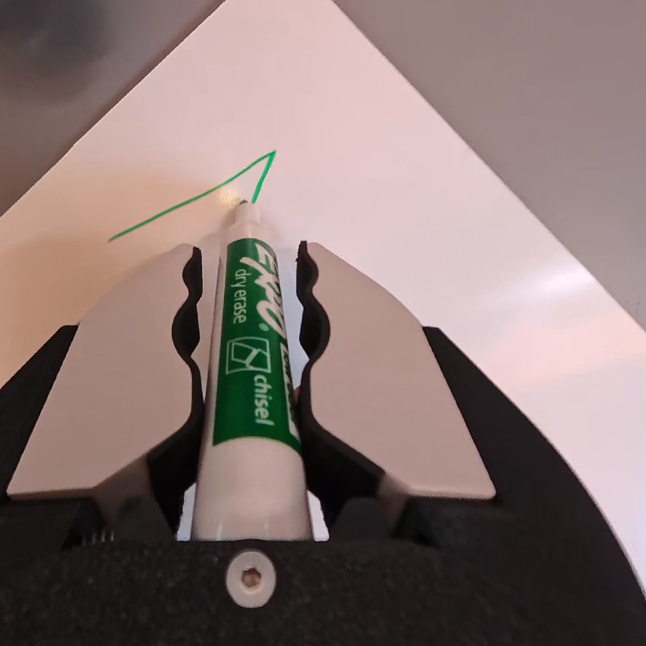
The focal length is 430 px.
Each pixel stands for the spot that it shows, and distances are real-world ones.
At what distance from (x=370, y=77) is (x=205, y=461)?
142 mm

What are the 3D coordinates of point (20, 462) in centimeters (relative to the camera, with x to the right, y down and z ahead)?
(-4.7, 2.1, 6.2)

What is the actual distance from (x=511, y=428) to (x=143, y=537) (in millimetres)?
60

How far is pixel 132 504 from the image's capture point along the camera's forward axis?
2.34 inches

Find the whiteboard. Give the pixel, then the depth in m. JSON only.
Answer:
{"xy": [404, 208], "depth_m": 0.156}

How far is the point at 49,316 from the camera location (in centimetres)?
15.7

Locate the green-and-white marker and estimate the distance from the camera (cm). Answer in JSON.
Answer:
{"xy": [252, 364], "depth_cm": 8.2}

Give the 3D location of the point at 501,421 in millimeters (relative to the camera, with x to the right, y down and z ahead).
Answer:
(29, 16, 81)

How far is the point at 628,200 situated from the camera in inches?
6.18

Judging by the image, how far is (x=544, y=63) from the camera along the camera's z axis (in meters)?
0.152

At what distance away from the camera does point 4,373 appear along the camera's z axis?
15.9cm

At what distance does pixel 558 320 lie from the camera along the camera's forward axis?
0.526ft

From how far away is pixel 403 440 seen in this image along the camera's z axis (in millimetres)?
75

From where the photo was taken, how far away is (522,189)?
156mm
